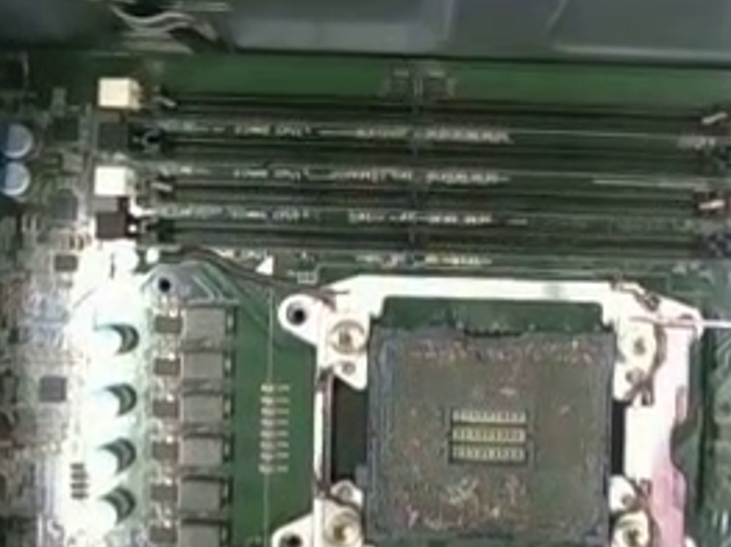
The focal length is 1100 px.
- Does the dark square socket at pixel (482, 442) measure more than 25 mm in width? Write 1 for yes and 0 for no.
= 1
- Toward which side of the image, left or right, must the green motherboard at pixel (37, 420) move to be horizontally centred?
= right
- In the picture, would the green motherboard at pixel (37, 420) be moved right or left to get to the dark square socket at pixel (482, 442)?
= right
